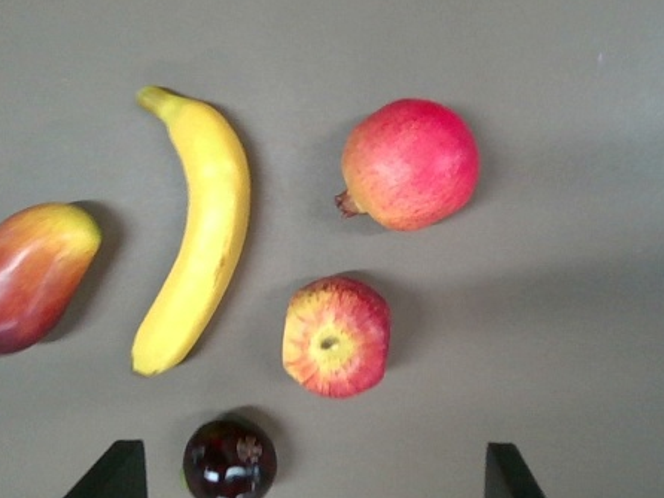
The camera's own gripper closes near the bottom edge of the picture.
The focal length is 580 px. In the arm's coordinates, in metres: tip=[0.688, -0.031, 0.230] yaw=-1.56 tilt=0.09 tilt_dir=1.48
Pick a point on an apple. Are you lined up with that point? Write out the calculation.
Apple: pixel (335, 336)
Spot straight below the gripper: (361, 342)
Gap right in the image ≈ -0.015 m
Gap up in the image ≈ 0.002 m
Image right, in the arm's axes = (cos(yaw), sin(yaw)) = (cos(-1.56), sin(-1.56)) = (0.011, -1.000)
Image up, in the arm's axes = (-sin(yaw), cos(yaw)) = (1.000, 0.011)
Move = gap right · image right + gap up · image up = -0.015 · (0.011, -1.000) + 0.002 · (1.000, 0.011) = (0.002, 0.015) m
New position = tip + move = (0.688, -0.031) + (0.002, 0.015) = (0.690, -0.016) m
Distance to move = √(0.002² + 0.015²) = 0.015 m
Lined up (within 0.02 m)? 0.015 < 0.02, so yes
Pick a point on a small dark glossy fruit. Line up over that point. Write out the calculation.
Small dark glossy fruit: pixel (231, 462)
Spot straight below the gripper: (361, 342)
Gap right in the image ≈ -0.085 m
Gap up in the image ≈ -0.082 m
Image right, in the arm's axes = (cos(yaw), sin(yaw)) = (cos(-1.56), sin(-1.56)) = (0.011, -1.000)
Image up, in the arm's axes = (-sin(yaw), cos(yaw)) = (1.000, 0.011)
Move = gap right · image right + gap up · image up = -0.085 · (0.011, -1.000) + (-0.082) · (1.000, 0.011) = (-0.083, 0.084) m
New position = tip + move = (0.688, -0.031) + (-0.083, 0.084) = (0.605, 0.053) m
Distance to move = √((-0.083)² + 0.084²) = 0.118 m
Already lined up (within 0.02 m)? 0.118 ≥ 0.02, so no
